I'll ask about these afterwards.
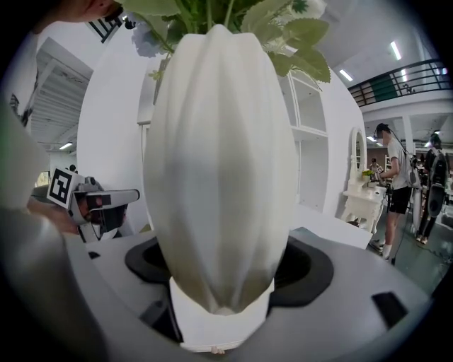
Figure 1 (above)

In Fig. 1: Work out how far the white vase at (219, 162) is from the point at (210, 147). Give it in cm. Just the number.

1.3

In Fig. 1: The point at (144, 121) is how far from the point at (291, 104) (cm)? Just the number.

70.6

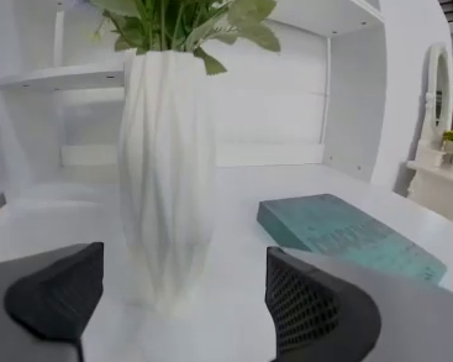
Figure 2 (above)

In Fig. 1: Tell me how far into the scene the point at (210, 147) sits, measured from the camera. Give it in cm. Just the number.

7.4

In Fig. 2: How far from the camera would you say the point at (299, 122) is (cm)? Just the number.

70.4

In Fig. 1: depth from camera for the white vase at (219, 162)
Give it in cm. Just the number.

7.5

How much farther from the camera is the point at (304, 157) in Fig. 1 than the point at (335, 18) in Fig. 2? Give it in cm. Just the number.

30.4

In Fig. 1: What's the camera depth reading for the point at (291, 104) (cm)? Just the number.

46.3

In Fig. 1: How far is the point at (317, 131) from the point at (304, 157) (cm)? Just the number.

27.6

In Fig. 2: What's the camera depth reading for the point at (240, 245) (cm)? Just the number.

27.4

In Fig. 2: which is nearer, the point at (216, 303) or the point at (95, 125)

point at (216, 303)

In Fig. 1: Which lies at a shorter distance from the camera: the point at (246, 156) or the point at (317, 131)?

point at (246, 156)

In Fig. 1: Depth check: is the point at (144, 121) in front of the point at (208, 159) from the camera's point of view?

No

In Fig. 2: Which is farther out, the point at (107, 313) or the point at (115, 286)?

point at (115, 286)

